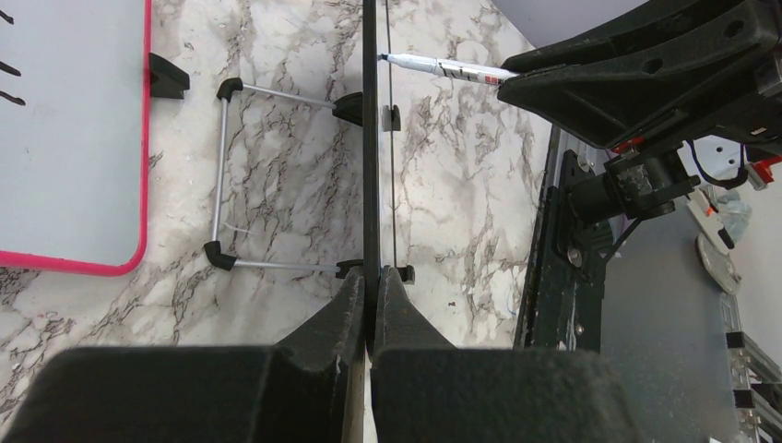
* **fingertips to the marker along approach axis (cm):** 14
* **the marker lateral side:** right
